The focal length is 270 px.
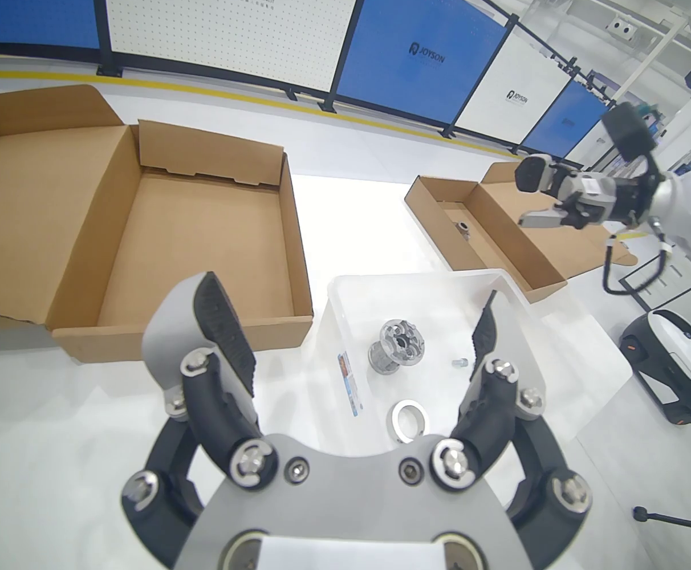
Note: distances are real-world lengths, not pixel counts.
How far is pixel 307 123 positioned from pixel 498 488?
82.43 inches

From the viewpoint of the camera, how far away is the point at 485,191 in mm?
642

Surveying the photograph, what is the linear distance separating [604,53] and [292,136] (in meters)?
3.776

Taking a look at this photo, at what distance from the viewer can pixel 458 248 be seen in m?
0.502

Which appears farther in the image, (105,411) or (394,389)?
(394,389)

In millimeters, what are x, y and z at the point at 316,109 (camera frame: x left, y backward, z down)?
(224, -2023, -1334)

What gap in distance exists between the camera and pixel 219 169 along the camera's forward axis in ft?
1.411

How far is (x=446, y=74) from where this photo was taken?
2.079 metres

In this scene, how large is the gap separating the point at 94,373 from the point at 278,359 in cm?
18.0

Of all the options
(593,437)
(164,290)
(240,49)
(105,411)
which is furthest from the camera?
(240,49)

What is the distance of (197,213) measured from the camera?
0.402 metres

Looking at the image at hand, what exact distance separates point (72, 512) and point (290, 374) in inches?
8.41

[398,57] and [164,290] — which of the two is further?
[398,57]

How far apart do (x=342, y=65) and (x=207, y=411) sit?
2.346 m

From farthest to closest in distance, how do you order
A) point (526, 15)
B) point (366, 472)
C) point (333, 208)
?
1. point (526, 15)
2. point (333, 208)
3. point (366, 472)

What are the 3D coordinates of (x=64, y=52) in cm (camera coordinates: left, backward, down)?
(155.1, -128.0, -128.2)

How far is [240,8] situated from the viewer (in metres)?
1.398

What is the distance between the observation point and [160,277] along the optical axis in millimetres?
328

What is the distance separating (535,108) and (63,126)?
364.8cm

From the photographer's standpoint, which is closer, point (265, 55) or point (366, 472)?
point (366, 472)

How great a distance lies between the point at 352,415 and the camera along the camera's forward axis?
0.914 feet

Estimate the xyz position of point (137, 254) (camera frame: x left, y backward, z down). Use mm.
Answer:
(265, -334, -39)

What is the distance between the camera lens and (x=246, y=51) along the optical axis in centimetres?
159.9
